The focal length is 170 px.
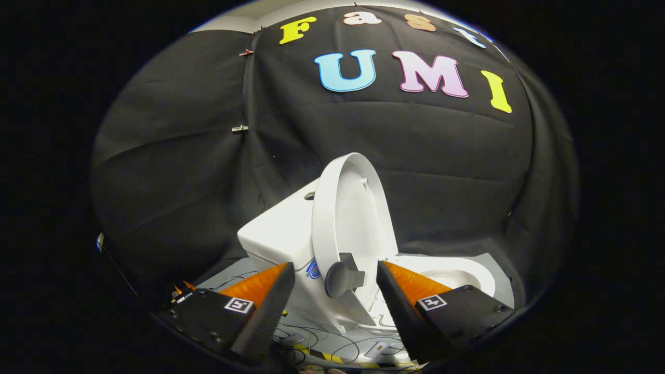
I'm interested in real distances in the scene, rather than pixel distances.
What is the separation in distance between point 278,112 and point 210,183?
2.046 feet

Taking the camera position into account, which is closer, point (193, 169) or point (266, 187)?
point (193, 169)

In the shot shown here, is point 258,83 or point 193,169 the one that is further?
point 258,83

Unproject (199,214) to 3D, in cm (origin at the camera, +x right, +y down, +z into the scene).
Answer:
(-80.5, 13.9, 74.3)

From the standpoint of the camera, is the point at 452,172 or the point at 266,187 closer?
the point at 452,172

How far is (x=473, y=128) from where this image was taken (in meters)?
0.566

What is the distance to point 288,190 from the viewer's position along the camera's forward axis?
1091 mm

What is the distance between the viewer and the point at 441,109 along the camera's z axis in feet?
1.952

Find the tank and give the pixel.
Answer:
[280,234]

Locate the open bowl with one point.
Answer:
(452, 272)

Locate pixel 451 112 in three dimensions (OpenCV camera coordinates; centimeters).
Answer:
(53.4, -44.2, 58.1)

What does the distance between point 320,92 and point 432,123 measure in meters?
0.585

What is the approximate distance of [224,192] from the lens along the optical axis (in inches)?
34.76

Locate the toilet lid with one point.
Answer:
(347,218)

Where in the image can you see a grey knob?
(340, 278)

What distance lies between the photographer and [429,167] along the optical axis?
0.734m

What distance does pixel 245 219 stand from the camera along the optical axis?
1.049 metres

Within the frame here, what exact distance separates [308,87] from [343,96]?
0.711 feet

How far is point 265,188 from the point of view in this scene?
1.092 metres

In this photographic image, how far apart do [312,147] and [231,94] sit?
701 mm

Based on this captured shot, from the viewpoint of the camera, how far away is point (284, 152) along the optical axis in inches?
37.57
